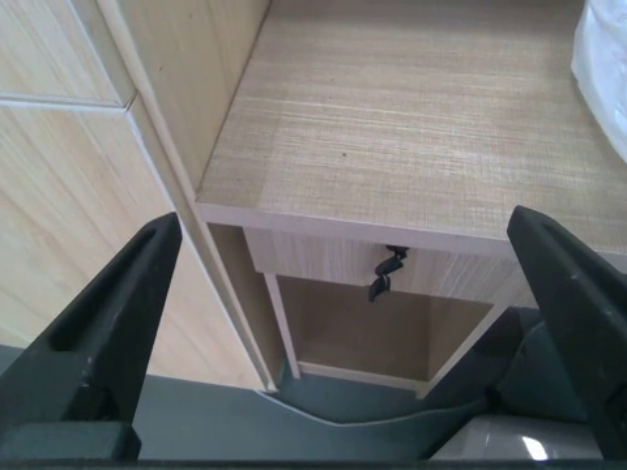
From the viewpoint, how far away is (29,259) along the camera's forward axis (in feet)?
1.432

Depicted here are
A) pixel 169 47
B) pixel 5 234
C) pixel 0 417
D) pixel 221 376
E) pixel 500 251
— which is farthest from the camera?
pixel 221 376

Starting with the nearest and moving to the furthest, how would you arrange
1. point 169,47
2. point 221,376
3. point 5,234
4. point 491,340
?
point 169,47, point 5,234, point 221,376, point 491,340

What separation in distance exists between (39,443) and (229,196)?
0.292 metres

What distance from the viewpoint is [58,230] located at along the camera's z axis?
37.7cm

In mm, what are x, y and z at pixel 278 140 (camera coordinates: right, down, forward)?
(-31, -83, 375)

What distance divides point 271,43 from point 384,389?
73.6 centimetres

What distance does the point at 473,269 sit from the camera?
383 mm

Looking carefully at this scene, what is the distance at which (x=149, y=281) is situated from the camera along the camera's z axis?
10.4 centimetres

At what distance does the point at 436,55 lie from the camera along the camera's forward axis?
433mm

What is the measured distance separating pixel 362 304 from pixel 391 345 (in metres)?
0.100

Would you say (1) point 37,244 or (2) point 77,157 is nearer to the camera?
(2) point 77,157

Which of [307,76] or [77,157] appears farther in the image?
[307,76]

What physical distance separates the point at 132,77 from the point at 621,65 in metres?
0.313

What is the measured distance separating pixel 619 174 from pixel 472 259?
0.136 meters

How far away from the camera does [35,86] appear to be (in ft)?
0.779

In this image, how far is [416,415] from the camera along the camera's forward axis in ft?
2.901

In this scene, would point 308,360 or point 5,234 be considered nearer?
point 5,234

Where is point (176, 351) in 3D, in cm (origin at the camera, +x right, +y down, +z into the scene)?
(-22.3, 19.1, 68.5)

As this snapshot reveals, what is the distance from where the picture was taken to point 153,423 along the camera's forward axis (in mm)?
881

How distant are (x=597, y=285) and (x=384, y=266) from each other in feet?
0.888

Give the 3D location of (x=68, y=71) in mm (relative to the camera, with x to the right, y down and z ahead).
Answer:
(-132, -89, 225)

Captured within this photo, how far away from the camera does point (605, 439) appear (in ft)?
0.286
